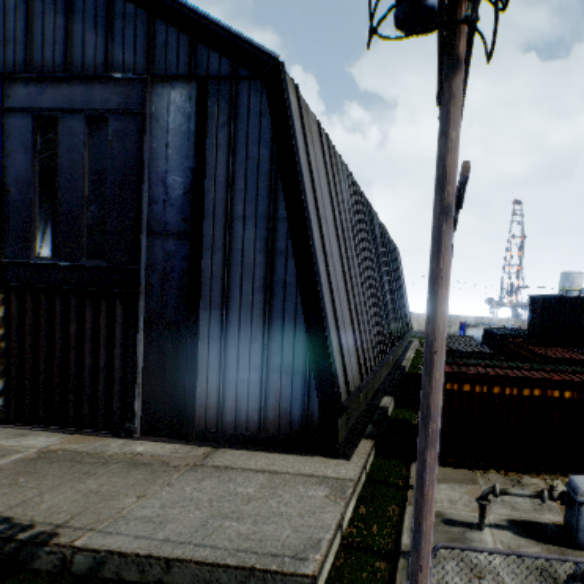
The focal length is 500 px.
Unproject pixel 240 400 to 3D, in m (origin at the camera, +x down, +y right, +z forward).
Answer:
(3.25, -1.45, 15.04)

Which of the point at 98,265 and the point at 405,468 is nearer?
the point at 405,468

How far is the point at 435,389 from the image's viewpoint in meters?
4.73

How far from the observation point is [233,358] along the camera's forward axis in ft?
49.6

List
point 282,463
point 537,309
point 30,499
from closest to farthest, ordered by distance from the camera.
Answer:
point 30,499
point 282,463
point 537,309

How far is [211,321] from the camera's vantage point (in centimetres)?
1534

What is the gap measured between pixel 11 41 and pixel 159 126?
532 cm

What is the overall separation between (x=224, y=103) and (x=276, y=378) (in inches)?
316

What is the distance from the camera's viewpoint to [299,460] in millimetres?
13739

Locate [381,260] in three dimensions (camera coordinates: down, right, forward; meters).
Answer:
(-2.02, 6.15, 33.66)

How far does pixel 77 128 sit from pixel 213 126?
13.3 ft

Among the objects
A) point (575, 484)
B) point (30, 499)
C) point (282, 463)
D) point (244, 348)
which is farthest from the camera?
point (244, 348)

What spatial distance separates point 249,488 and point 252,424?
3325mm

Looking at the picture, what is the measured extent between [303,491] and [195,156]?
384 inches

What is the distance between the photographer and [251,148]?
15136 mm

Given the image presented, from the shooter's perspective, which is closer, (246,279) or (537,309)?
(246,279)

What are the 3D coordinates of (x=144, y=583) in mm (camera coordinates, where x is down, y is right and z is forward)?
(5007, -2479, 8768)

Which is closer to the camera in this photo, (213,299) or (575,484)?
(575,484)

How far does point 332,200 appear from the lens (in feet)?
60.7

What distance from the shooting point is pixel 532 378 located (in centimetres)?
1401

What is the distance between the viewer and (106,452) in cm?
1433

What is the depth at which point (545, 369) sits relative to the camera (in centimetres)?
1608

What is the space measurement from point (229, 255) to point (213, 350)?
9.19 feet
